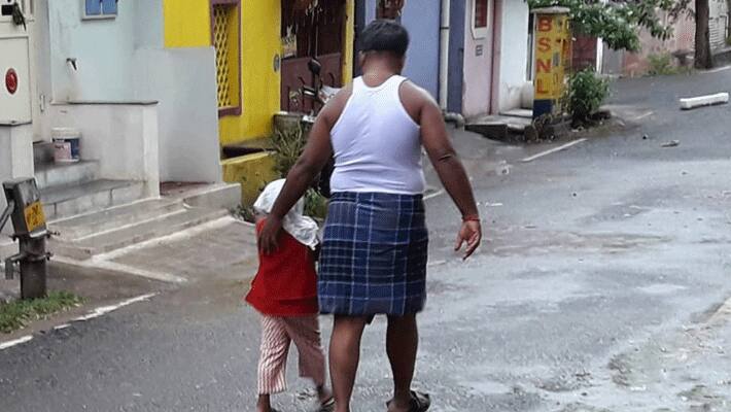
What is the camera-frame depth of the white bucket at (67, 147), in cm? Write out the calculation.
Opposite edges: (66, 127), (66, 162)
Actual span across the line of sight ≈ 31.9 cm
Apparent span = 162 - 127 = 35 px
Focal length ≈ 1270 px
Distance = focal length * actual span / apparent span = 1270 * 31.9 / 35 = 1157.5 cm
